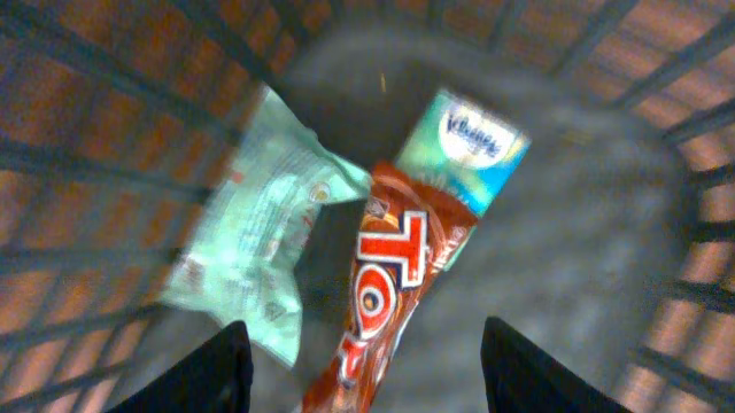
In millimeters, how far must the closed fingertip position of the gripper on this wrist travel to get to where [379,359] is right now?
95

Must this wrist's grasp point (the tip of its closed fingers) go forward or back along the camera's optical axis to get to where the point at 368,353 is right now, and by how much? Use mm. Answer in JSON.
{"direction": "forward", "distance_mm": 79}

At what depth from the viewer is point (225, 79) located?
0.17 m

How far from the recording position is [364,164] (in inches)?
8.43

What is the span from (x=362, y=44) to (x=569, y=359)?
20.9 centimetres

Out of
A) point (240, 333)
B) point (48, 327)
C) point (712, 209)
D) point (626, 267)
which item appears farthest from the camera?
point (626, 267)

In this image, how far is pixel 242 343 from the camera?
90mm

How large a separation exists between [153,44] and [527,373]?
15.1cm

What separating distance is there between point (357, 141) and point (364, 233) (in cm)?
6.8

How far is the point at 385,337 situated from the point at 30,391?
153 mm

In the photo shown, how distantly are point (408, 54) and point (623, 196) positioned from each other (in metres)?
0.14

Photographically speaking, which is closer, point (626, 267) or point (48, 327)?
point (48, 327)

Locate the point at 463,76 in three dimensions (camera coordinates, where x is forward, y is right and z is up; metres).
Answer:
(0.211, 0.054, 0.074)

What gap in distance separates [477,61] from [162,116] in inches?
6.30

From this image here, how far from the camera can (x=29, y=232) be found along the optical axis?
0.406 ft

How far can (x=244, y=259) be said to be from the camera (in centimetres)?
17.3

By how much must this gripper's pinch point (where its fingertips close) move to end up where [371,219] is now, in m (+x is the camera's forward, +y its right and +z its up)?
(0.073, 0.002, 0.028)

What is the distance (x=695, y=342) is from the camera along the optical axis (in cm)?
15.1

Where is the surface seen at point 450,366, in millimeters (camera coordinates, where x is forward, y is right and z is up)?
(205, 45, -88)

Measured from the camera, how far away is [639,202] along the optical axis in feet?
0.65

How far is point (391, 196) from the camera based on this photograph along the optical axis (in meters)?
0.17

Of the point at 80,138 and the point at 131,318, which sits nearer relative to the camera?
the point at 80,138

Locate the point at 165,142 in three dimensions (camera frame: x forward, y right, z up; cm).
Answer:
(15.8, -8.6, 2.8)

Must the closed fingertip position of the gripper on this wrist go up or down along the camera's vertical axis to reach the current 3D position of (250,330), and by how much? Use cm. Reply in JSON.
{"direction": "down", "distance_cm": 2.8}

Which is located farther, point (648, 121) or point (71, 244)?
point (648, 121)

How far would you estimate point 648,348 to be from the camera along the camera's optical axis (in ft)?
0.55

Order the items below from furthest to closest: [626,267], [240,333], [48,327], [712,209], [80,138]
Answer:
[626,267]
[712,209]
[48,327]
[80,138]
[240,333]
